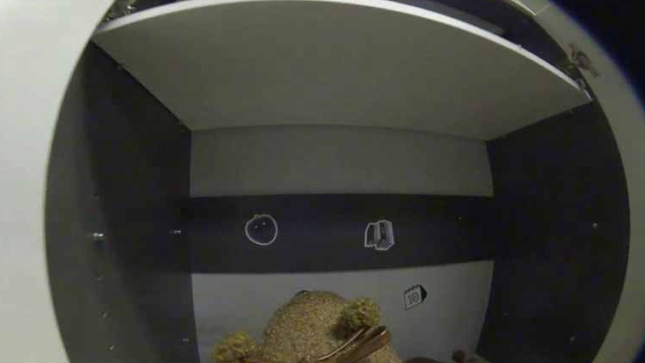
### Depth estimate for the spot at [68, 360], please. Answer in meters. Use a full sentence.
Seen from the camera, the spot at [68, 360] lies at a depth of 0.061 m.

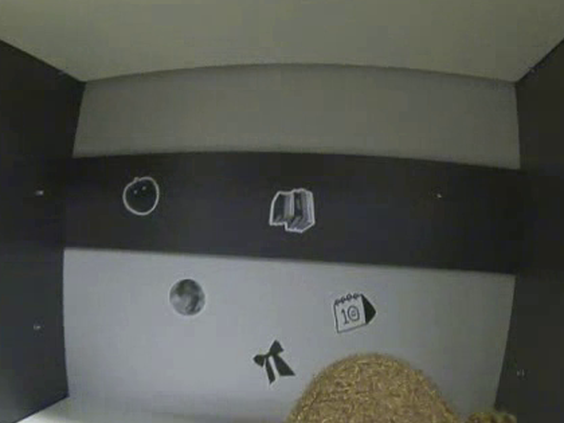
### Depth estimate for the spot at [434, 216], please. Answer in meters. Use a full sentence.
Seen from the camera, the spot at [434, 216] lies at a depth of 0.399 m.

